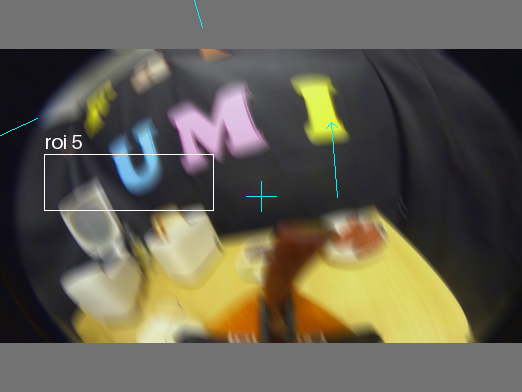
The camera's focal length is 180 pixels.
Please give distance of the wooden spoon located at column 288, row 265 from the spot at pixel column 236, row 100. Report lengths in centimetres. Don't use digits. Sixty-eight centimetres
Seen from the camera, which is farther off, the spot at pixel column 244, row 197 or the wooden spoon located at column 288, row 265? The spot at pixel column 244, row 197
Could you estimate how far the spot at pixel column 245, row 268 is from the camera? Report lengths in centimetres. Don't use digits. Forty-one centimetres
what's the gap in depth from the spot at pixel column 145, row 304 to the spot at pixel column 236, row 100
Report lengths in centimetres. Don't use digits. Twenty-four centimetres
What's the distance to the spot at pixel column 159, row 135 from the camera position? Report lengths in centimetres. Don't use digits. Sixty-five centimetres
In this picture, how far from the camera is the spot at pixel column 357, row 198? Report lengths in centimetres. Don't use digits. Sixty-three centimetres
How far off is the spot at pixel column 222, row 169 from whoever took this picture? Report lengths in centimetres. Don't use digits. Sixty-six centimetres
